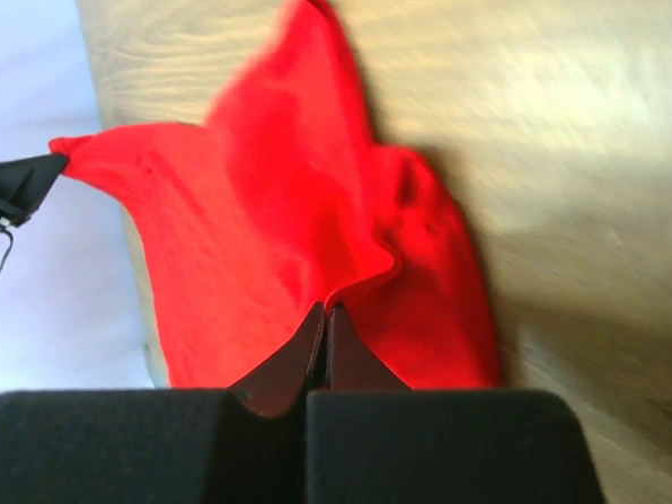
Please tell me whether the point at <648, 46> or the point at <118, 365> is farther from the camera.
point at <118, 365>
Please tell me whether the point at <625, 120> or the point at <233, 337> is farther from the camera.
point at <233, 337>
Please tell me whether the point at <71, 438> or the point at <555, 214> is farther from the camera.
point at <555, 214>
Depth estimate for the point at <65, 85>, please. [inches] Just the number.
27.9
need distance the point at <118, 365> to the point at <71, 438>
[inches] Just the number.
39.4
